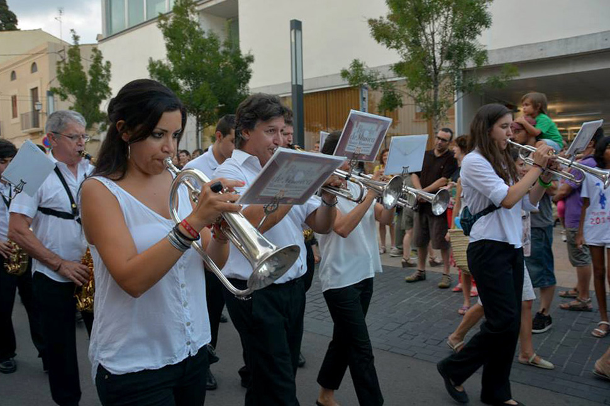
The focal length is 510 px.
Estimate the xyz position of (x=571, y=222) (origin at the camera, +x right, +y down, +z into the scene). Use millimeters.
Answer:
(3023, 224, 5801)

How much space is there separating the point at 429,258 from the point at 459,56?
12.0 ft

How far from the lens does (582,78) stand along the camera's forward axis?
11680mm

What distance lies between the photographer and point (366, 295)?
3.56 metres

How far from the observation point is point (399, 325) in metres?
5.59

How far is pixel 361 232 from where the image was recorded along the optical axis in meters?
3.56

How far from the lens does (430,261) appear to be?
8453mm

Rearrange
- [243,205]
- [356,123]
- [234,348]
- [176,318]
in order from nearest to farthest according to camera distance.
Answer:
[176,318] → [243,205] → [356,123] → [234,348]

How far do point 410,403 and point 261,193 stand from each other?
265cm

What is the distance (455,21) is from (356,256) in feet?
22.1

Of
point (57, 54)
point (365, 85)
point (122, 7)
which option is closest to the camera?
point (365, 85)

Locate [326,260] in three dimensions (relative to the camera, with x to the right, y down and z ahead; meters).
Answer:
(0.14, 0.39, 3.45)

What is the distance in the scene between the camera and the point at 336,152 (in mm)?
3293

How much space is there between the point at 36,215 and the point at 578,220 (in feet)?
17.7

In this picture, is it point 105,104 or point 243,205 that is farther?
point 105,104

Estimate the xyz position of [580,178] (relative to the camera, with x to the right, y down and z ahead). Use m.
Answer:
(2.88, -0.25, 5.35)

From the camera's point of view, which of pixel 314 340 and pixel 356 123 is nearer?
pixel 356 123

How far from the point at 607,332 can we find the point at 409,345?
1908 mm

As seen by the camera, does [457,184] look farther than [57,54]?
No

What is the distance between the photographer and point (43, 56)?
1150 inches

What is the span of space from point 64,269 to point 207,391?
1594mm

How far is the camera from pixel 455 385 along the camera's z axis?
3803 mm

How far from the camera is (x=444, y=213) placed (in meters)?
7.25
